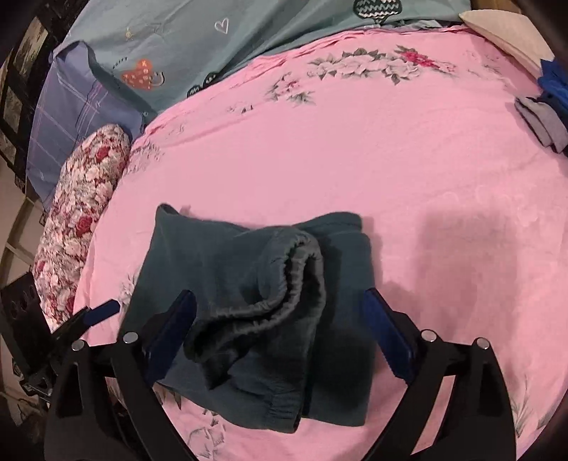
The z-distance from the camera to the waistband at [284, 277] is 11.5cm.
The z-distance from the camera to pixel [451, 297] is 10.3cm.
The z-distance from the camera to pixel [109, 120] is 58.4cm.
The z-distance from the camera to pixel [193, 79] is 54.0cm.
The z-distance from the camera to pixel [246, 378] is 10.9cm.
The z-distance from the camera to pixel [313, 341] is 11.3cm.
